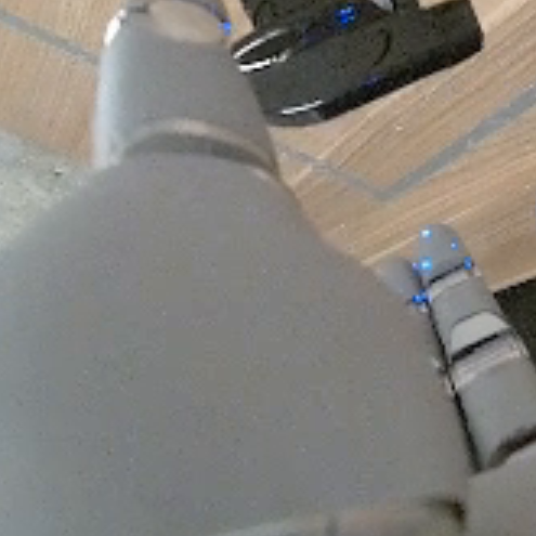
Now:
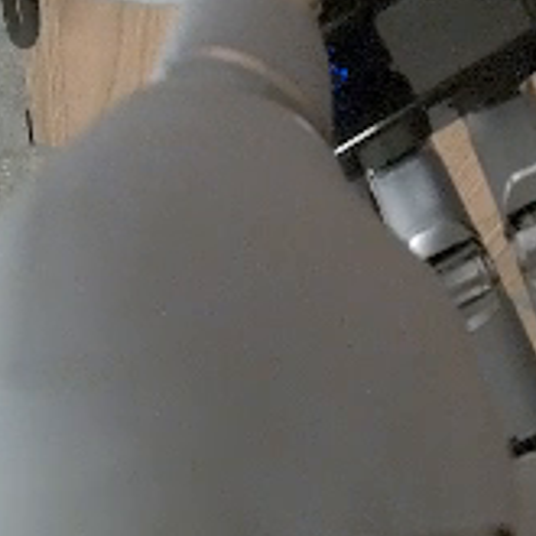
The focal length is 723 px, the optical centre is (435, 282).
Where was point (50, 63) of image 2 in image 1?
out of view
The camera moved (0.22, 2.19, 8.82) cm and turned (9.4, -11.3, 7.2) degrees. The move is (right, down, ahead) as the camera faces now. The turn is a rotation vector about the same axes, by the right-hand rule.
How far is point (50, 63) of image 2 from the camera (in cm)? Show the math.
Match in image 1: out of view, so can't triangulate
Depth by eye ≈ 52.9 cm
